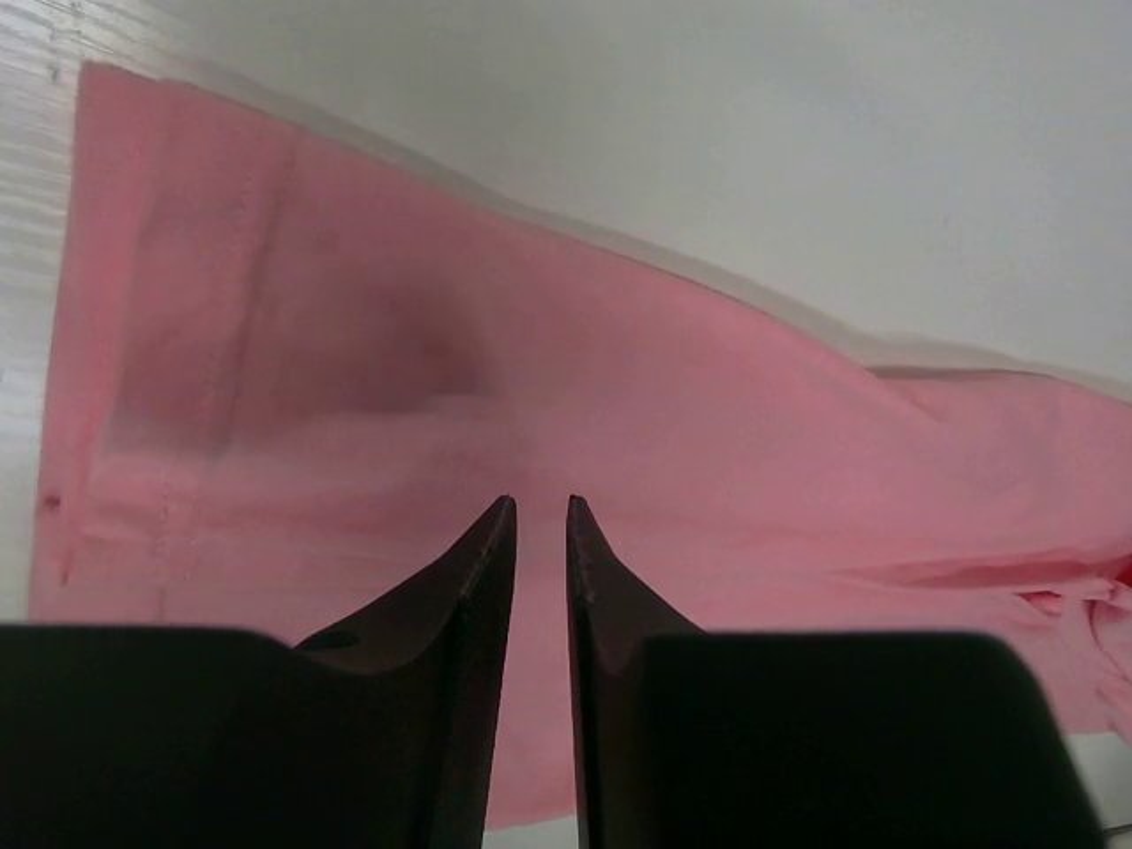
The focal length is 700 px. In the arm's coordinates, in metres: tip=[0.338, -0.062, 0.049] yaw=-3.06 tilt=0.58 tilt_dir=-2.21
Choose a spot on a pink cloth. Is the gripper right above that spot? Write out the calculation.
Pink cloth: at (315, 354)
Going straight down, the gripper lands at: (491, 443)
Error right in the image ≈ -0.039 m
Error up in the image ≈ 0.028 m
Image right, in the arm's axes = (cos(yaw), sin(yaw)) = (cos(-3.06), sin(-3.06)) = (-0.997, -0.082)
Image up, in the arm's axes = (-sin(yaw), cos(yaw)) = (0.082, -0.997)
Move = error right * image right + error up * image up = -0.039 * (-0.997, -0.082) + 0.028 * (0.082, -0.997) = (0.041, -0.025) m
New position = tip + move = (0.338, -0.062) + (0.041, -0.025) = (0.379, -0.087) m
Length of the move = sqrt(0.041^2 + (-0.025)^2) = 0.048 m
Lined up (within 0.02 m)? 0.048 >= 0.02, so no
